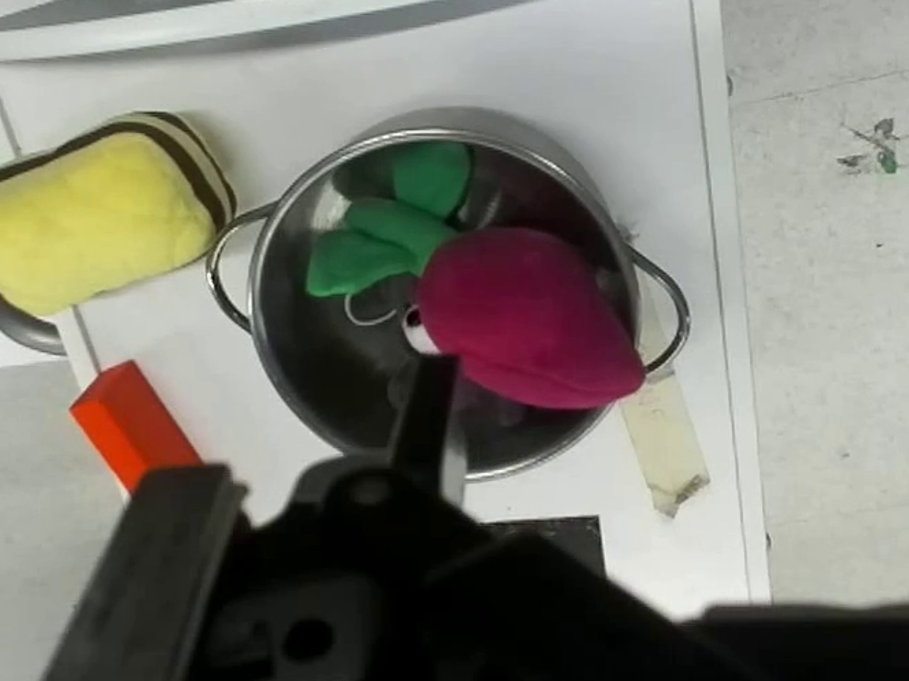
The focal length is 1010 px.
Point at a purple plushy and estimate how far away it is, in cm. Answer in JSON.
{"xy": [535, 315], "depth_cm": 29.2}
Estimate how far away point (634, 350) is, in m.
0.302
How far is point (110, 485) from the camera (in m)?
1.412
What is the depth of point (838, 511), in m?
1.356
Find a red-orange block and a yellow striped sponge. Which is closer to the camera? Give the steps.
Red-orange block: pixel (136, 425), depth ≈ 37.2 cm
Yellow striped sponge: pixel (98, 221), depth ≈ 30.8 cm
Depths: 30.8 < 37.2
Answer: yellow striped sponge
